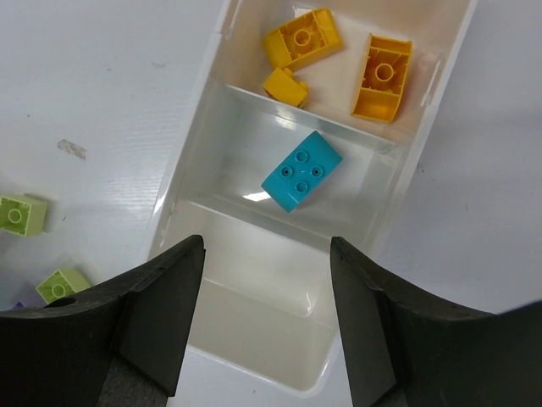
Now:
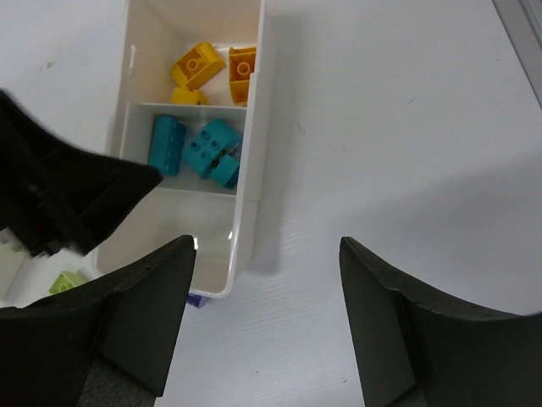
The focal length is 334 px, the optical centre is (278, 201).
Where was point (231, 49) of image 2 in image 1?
[371, 37]
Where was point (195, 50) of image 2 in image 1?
[311, 17]
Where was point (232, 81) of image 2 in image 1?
[364, 87]
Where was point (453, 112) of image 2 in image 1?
out of view
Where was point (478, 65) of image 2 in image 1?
out of view
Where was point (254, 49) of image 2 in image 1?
[402, 46]
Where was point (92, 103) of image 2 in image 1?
[135, 43]
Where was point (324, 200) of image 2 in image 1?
[423, 264]
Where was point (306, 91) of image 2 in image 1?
[441, 120]
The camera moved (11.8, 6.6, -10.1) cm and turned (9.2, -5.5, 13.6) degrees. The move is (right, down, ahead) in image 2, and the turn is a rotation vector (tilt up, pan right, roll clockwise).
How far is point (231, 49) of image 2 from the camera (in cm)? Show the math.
In image 1: (371, 37)
Lens distortion: small
Corrected for the turn = (371, 37) rotated by (-9.2, 5.5, -13.6) degrees = (365, 76)
Parallax in x = 365 - 231 = 134 px
Pixels from centre = 365 - 278 = 87 px
Depth = (focal length · move right - pixels from centre · move ahead) / parallax = (334 · 11.8 - 87 · (-10.1)) / 134 = (3941.2 - (-878.7)) / 134 = 4819.9 / 134 = 36.0 cm
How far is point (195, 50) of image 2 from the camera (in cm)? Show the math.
In image 1: (311, 17)
Lens distortion: small
Corrected for the turn = (311, 17) rotated by (-9.2, 5.5, -13.6) degrees = (304, 74)
Parallax in x = 304 - 195 = 109 px
Pixels from centre = 304 - 278 = 26 px
Depth = (focal length · move right - pixels from centre · move ahead) / parallax = (334 · 11.8 - 26 · (-10.1)) / 109 = (3941.2 - (-262.6)) / 109 = 4203.8 / 109 = 38.6 cm
